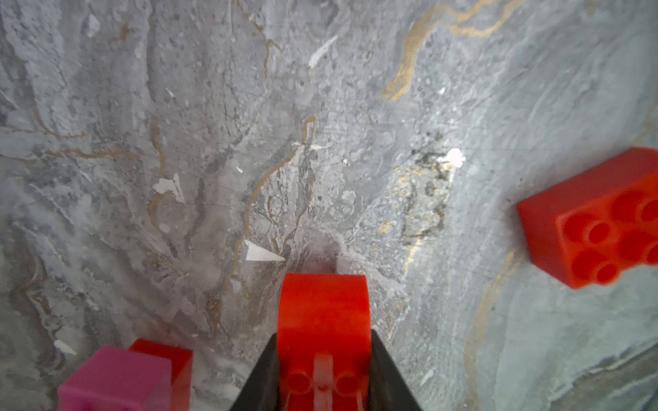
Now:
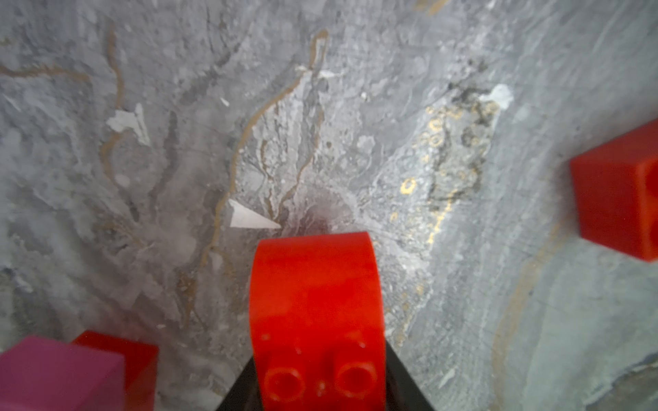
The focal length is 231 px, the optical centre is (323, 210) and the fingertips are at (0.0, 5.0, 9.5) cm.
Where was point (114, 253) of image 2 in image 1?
[159, 281]
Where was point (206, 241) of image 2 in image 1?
[228, 271]
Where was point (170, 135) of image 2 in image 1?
[199, 195]
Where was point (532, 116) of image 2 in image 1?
[482, 171]
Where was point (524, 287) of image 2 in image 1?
[487, 303]
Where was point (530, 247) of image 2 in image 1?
[489, 272]
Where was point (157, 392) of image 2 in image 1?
[192, 386]
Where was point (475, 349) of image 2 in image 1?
[449, 354]
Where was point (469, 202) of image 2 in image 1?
[435, 238]
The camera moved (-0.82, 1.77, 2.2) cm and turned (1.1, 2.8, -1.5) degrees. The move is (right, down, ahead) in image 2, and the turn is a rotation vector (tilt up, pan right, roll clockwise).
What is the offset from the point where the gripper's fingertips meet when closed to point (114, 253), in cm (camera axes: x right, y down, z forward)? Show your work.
Same point in image 1: (159, 281)
Lens distortion: small, but non-square pixels can throw off triangulation
Depth ~ 8.8 cm
Right of the camera = (x - centre x) * depth / focal length = (114 - 323) * 8.8 / 231 = -8.0 cm
Down from the camera = (y - centre y) * depth / focal length = (253 - 210) * 8.8 / 231 = 1.6 cm
Offset = (right, down, depth) - fingertips = (-8.0, 1.6, 8.8) - (0.0, 5.0, 9.5) = (-8.0, -3.4, -0.7) cm
Between the fingers? no
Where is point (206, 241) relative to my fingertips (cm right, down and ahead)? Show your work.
Same point in image 1: (228, 271)
Lens distortion: small
Without the rotation = (228, 271) rotated by (-1.1, -2.8, 1.5) degrees = (212, 274)
Parallax in y = 274 - 241 = 33 px
Pixels from centre = 274 - 210 = 64 px
Depth = (focal length * move down - pixels from centre * move ahead) / parallax = (231 * 1.77 - 64 * 2.2) / 33 = (408.87 - 140.8) / 33 = 268.07 / 33 = 8.1 cm
Right of the camera = (x - centre x) * depth / focal length = (206 - 323) * 8.1 / 231 = -4.1 cm
Down from the camera = (y - centre y) * depth / focal length = (241 - 210) * 8.1 / 231 = 1.1 cm
Offset = (right, down, depth) - fingertips = (-4.1, 1.1, 8.1) - (0.0, 5.0, 9.5) = (-4.1, -3.9, -1.4) cm
Between the fingers? no
